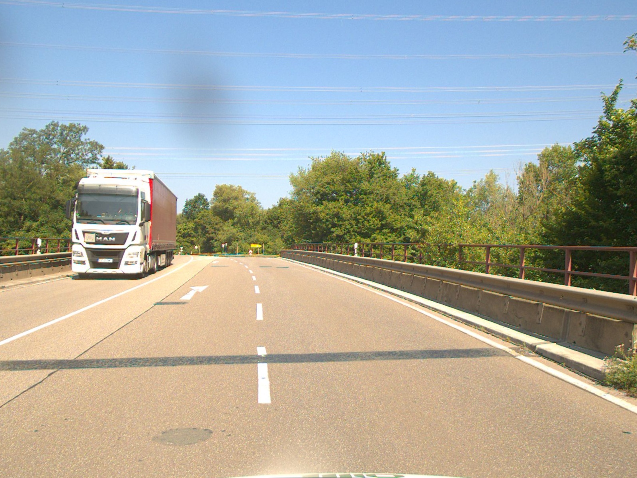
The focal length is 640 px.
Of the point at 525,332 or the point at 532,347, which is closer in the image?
the point at 532,347

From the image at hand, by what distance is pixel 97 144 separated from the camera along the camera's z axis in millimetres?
61269

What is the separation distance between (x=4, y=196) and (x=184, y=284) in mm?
44391

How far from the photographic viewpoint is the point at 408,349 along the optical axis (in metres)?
8.74

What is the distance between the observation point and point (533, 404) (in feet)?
19.5

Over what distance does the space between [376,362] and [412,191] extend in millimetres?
58297

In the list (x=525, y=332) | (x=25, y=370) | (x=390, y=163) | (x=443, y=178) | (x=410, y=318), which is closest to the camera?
(x=25, y=370)

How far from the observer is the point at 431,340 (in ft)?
31.8

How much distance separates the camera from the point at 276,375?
7.16 m

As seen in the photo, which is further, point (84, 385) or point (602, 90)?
point (602, 90)

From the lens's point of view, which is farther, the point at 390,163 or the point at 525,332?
the point at 390,163

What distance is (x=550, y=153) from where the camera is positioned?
68.6 m

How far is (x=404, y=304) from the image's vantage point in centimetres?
1476

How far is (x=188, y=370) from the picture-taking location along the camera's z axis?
290 inches

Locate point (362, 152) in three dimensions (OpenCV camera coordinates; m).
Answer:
(4.50, -8.48, 66.45)

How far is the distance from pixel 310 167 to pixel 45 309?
58.5m

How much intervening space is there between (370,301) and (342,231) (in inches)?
1795

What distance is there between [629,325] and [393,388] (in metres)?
3.04

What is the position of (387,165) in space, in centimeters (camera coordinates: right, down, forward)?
(735, -744, 6841)

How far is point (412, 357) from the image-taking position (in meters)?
8.31

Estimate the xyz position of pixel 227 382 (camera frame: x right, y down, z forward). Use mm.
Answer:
(-945, 1430, 6721)

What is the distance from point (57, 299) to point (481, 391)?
1196 cm

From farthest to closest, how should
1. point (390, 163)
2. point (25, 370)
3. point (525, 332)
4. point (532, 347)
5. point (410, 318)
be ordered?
point (390, 163), point (410, 318), point (525, 332), point (532, 347), point (25, 370)
